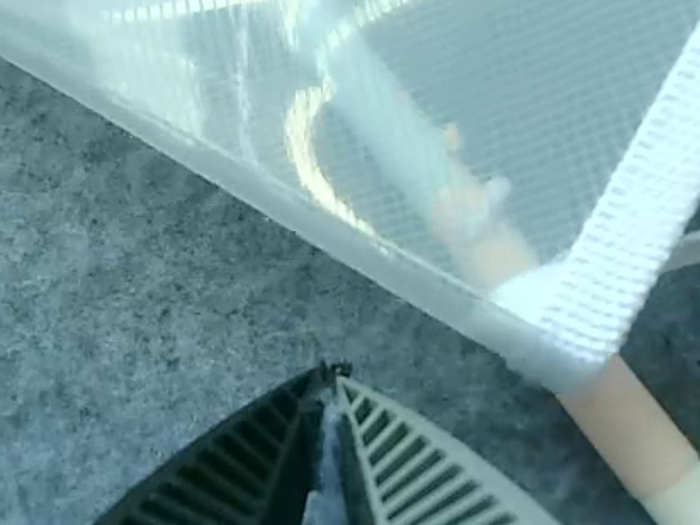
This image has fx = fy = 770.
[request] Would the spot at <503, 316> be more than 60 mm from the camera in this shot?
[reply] Yes
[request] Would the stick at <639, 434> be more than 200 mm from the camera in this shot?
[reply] No
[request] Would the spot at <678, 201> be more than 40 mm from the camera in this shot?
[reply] Yes
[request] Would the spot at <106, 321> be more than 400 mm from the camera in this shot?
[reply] No
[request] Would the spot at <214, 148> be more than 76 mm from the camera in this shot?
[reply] Yes
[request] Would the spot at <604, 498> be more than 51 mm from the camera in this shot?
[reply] Yes
